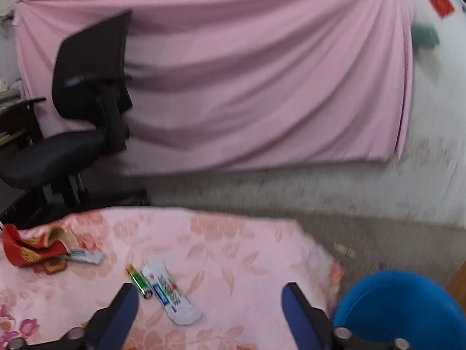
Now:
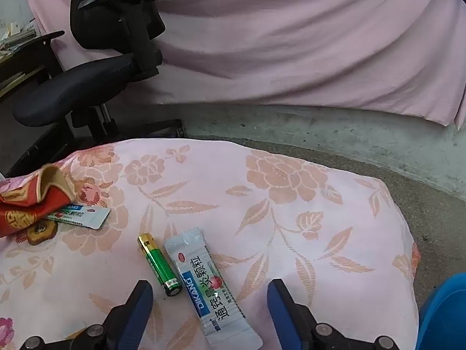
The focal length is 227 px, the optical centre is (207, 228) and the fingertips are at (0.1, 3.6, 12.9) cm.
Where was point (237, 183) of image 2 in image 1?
[184, 233]
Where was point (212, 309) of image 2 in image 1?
[171, 300]
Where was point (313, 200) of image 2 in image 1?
[233, 237]
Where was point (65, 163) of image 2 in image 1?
[66, 222]
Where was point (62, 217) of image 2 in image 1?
[71, 257]
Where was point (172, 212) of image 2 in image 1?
[145, 252]
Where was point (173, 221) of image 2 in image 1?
[146, 257]
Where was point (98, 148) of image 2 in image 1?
[89, 213]
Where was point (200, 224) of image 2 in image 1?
[162, 257]
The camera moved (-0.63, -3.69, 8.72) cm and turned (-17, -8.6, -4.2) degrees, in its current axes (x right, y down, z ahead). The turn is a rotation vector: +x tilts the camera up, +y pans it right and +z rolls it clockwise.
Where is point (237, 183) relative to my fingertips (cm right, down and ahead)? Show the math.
In image 1: (184, 233)
Lens distortion: small
Without the rotation = (184, 233) rotated by (17, 8.6, 4.2) degrees = (220, 164)
Disparity in y = 164 - 183 = -19 px
Pixels from centre = 164 - 228 = -64 px
Depth = (focal length * move down - pixels from centre * move ahead) / disparity = (227 * (-3.69) - (-64) * 8.72) / (-19) = (-837.63 - (-558.08)) / (-19) = -279.55 / (-19) = 14.7 cm
Right of the camera = (x - centre x) * depth / focal length = (237 - 207) * 14.7 / 227 = 1.9 cm
Down from the camera = (y - centre y) * depth / focal length = (183 - 228) * 14.7 / 227 = -2.9 cm
Offset = (right, down, depth) - fingertips = (1.9, -2.9, 14.7) - (0.1, 3.6, 12.9) = (1.8, -6.5, 1.8) cm
Between the fingers? no
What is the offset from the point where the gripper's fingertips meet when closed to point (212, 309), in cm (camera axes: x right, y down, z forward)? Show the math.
In image 1: (171, 300)
Lens distortion: small
Without the rotation = (171, 300) rotated by (17, 8.6, 4.2) degrees = (204, 228)
Disparity in y = 228 - 309 = -81 px
Pixels from centre = 228 - 228 = 0 px
Depth = (focal length * move down - pixels from centre * move ahead) / disparity = (227 * (-3.69) - 0 * 8.72) / (-81) = (-837.63 - 0) / (-81) = -837.63 / (-81) = 10.3 cm
Right of the camera = (x - centre x) * depth / focal length = (212 - 207) * 10.3 / 227 = 0.2 cm
Down from the camera = (y - centre y) * depth / focal length = (309 - 228) * 10.3 / 227 = 3.7 cm
Offset = (right, down, depth) - fingertips = (0.2, 3.7, 10.3) - (0.1, 3.6, 12.9) = (0.1, 0.1, -2.6) cm
Between the fingers? maybe
